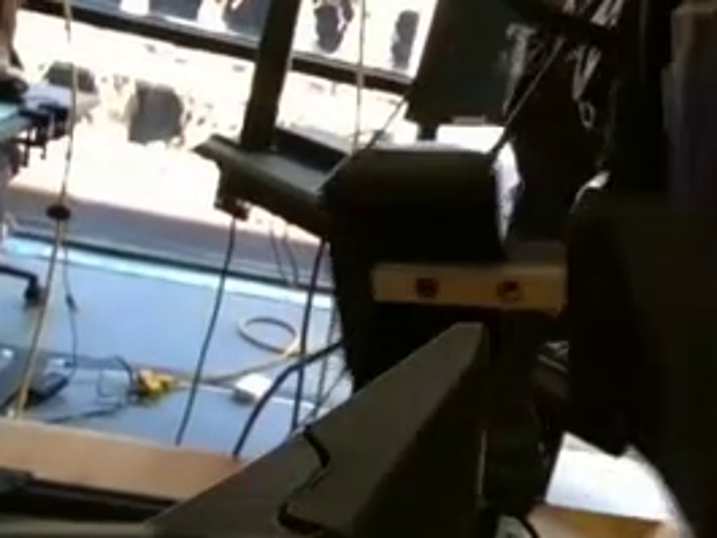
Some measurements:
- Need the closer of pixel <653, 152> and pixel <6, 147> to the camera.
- Pixel <653, 152>
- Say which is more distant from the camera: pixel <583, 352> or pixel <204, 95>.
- Pixel <204, 95>
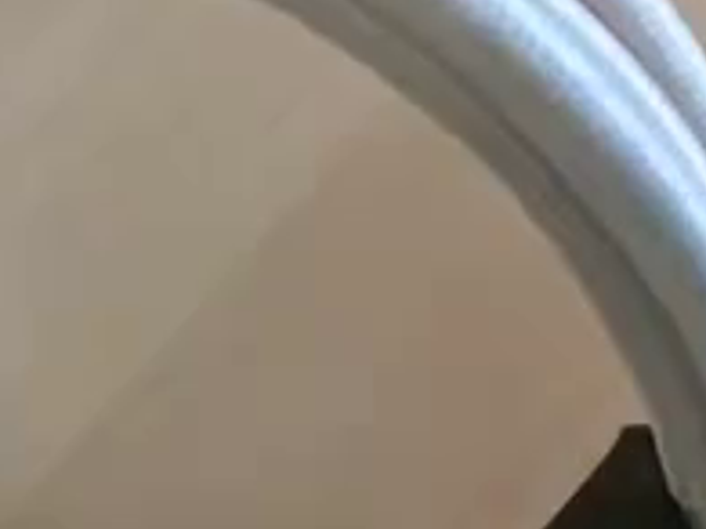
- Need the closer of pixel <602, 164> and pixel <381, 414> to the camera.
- Pixel <602, 164>
